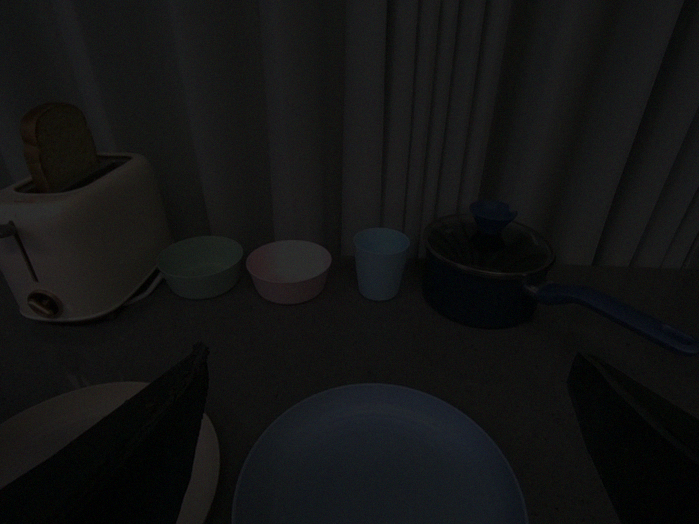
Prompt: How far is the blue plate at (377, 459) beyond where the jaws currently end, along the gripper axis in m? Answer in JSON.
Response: {"answer_m": 0.172}

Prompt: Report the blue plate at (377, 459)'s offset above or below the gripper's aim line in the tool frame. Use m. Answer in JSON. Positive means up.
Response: {"up_m": -0.270}

